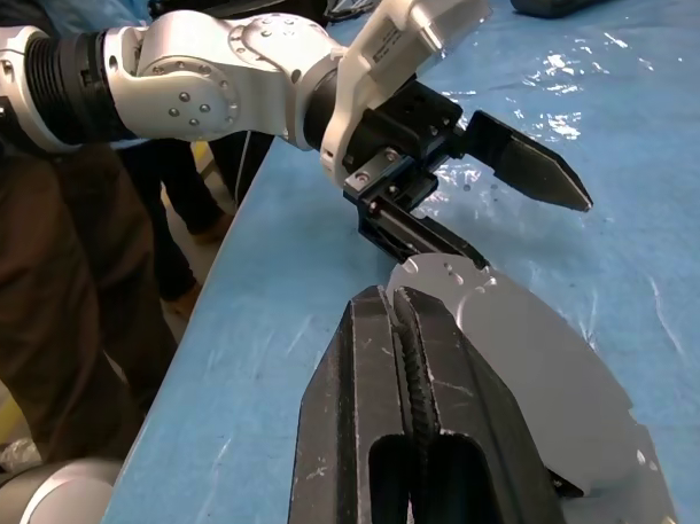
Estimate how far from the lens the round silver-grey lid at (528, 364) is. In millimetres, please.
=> 110
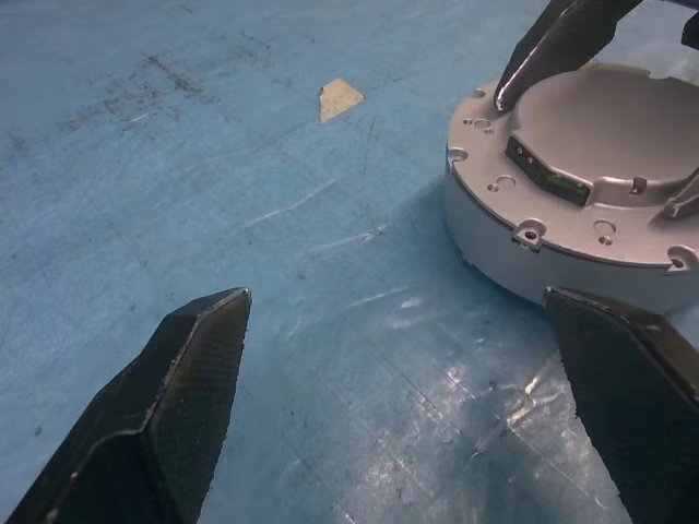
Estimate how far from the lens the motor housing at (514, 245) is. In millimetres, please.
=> 113
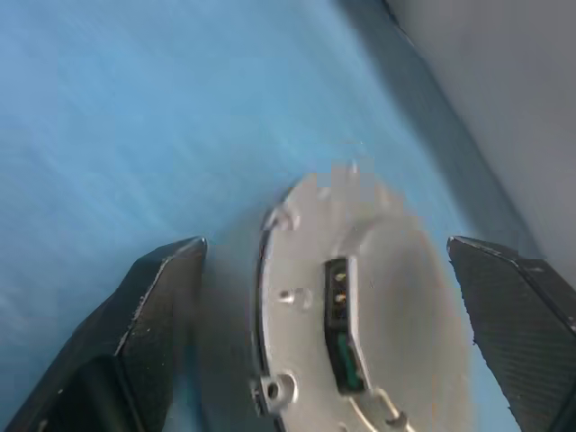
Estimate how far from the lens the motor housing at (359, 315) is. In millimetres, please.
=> 90
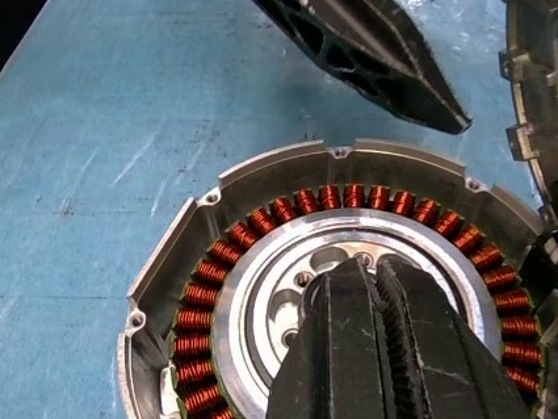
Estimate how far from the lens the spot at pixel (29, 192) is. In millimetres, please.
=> 186
